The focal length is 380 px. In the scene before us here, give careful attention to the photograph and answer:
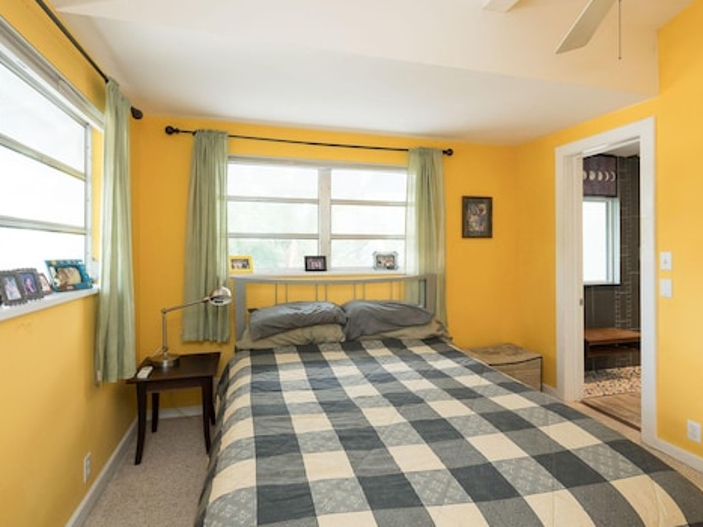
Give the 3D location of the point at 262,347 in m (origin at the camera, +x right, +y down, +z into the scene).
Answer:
(-0.65, 0.60, 2.76)

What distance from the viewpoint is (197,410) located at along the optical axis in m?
3.12

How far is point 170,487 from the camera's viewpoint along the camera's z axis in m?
2.24

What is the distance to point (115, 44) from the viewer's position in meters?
1.91

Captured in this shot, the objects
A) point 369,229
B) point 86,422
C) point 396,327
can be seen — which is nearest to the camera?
point 86,422

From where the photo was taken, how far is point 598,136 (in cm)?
294

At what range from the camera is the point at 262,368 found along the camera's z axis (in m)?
2.39

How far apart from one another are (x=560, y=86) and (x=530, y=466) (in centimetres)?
224

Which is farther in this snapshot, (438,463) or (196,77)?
(196,77)

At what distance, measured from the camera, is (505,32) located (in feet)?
7.32

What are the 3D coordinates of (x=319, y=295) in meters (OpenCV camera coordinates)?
(-0.29, 0.28, 3.35)

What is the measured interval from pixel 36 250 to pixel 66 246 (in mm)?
299

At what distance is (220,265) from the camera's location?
301 cm

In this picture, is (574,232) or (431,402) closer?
(431,402)

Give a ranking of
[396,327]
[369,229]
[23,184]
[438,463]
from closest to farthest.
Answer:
[438,463] < [23,184] < [396,327] < [369,229]

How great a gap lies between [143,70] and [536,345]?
390cm

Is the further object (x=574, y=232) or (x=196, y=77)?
(x=574, y=232)

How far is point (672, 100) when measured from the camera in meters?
2.47

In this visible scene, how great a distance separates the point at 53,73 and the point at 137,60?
21.2 inches

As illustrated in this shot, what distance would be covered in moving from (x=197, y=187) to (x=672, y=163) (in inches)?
133

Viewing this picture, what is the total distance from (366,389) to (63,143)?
213 centimetres

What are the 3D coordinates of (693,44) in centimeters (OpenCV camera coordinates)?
(216, -139, 234)

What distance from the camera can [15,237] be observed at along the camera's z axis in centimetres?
164
